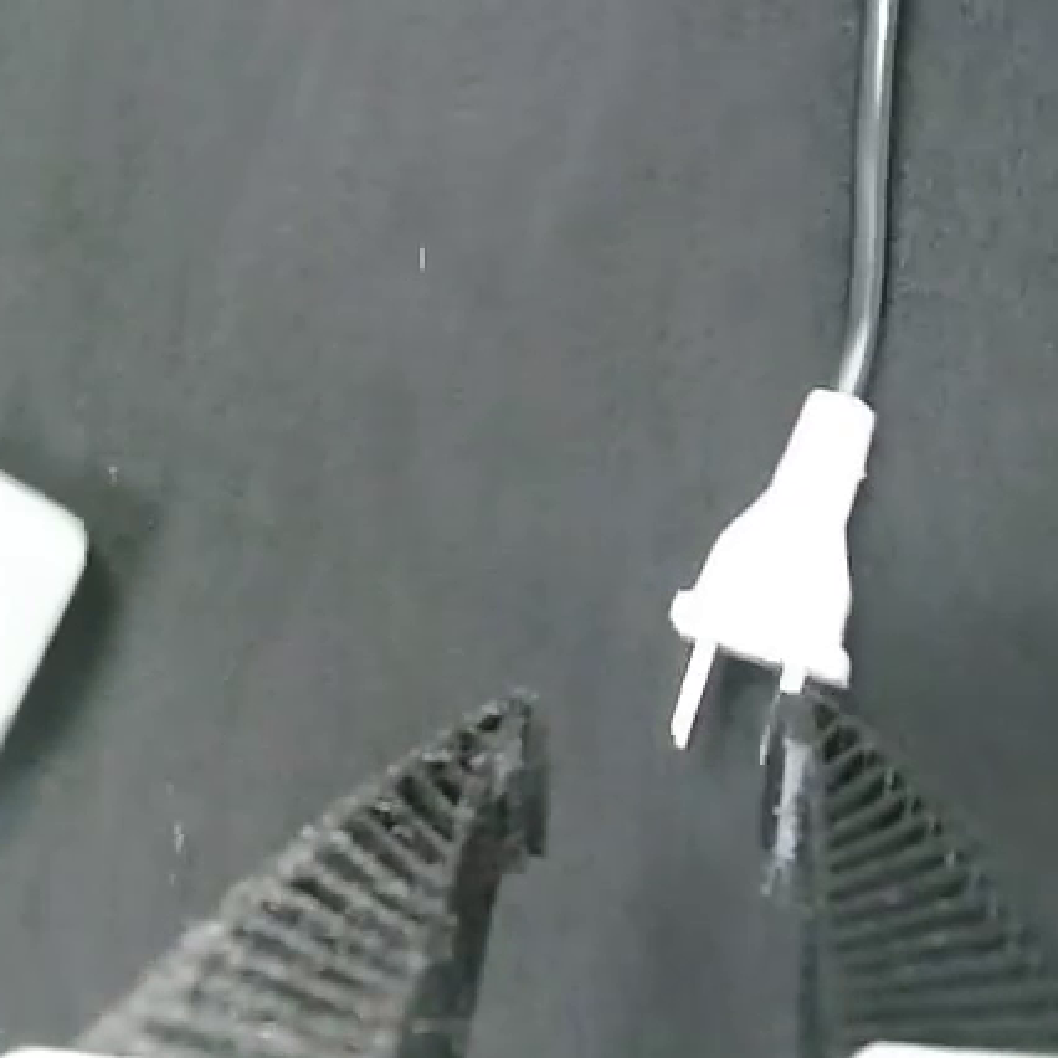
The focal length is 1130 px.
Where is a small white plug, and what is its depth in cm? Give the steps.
Pixel: (771, 597)
Endpoints: (705, 564), (849, 578)
Size in pixels = sqrt((849 - 705)^2 + (578 - 564)^2) = 145 px
Actual size ≈ 2.0 cm
Depth = focal length * actual size / size in pixels = 1130 * 2.0 / 145 = 15.6 cm
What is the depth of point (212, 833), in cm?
17.0
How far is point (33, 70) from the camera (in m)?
0.169
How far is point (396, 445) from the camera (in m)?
0.166
